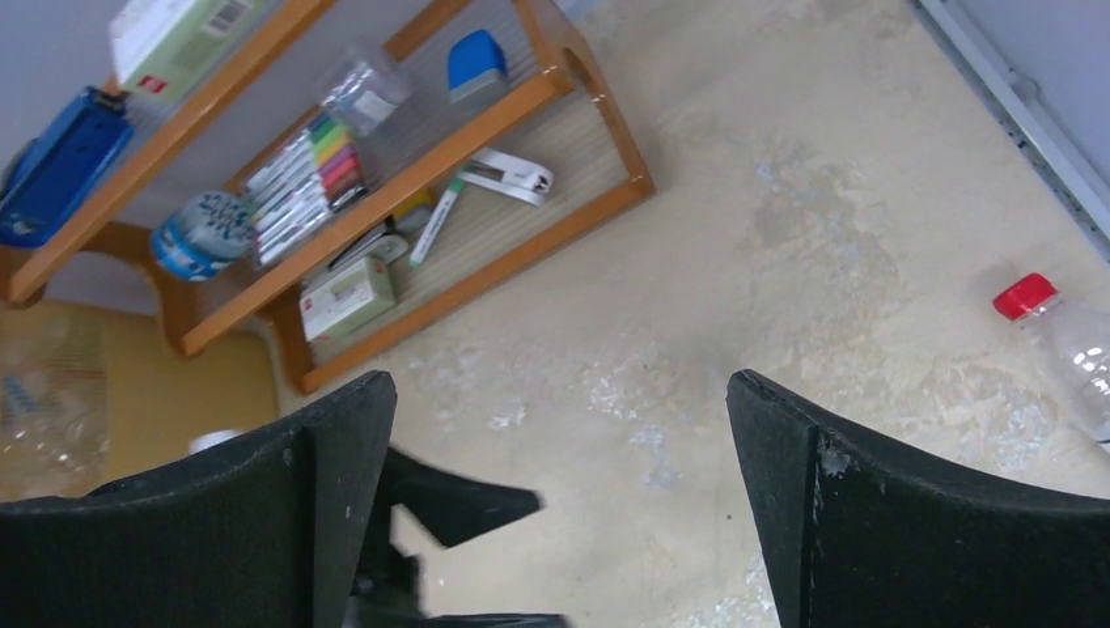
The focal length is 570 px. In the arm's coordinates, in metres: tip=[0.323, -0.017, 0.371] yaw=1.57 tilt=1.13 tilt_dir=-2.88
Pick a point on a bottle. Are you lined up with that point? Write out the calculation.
Bottle: pixel (1066, 330)
Going straight down, the gripper lands at: (775, 405)
Offset right in the image ≈ 0.183 m
Offset up in the image ≈ 0.044 m
Image right, in the arm's axes = (cos(yaw), sin(yaw)) = (cos(1.57), sin(1.57)) = (0.001, 1.000)
Image up, in the arm's axes = (-sin(yaw), cos(yaw)) = (-1.000, 0.001)
Move = offset right × image right + offset up × image up = 0.183 × (0.001, 1.000) + 0.044 × (-1.000, 0.001) = (-0.044, 0.183) m
Goal = tip + move = (0.323, -0.017) + (-0.044, 0.183) = (0.279, 0.166) m
Distance to move = √((-0.044)² + 0.183²) = 0.188 m
Lined up (within 0.02 m)? 0.188 ≥ 0.02, so no
